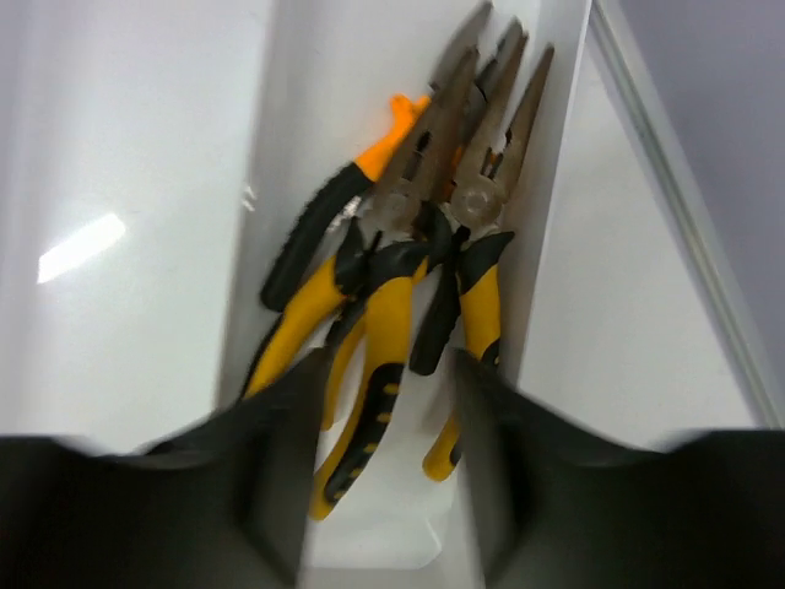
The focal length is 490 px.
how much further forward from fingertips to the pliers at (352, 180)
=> 6.3 cm
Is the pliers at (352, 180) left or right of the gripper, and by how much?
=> 1.3 cm left
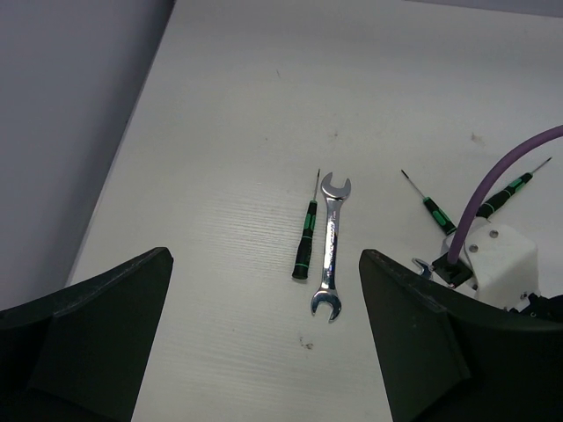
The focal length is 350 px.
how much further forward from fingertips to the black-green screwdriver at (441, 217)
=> 18.0 cm
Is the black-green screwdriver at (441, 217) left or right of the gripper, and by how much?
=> 20.1 cm right
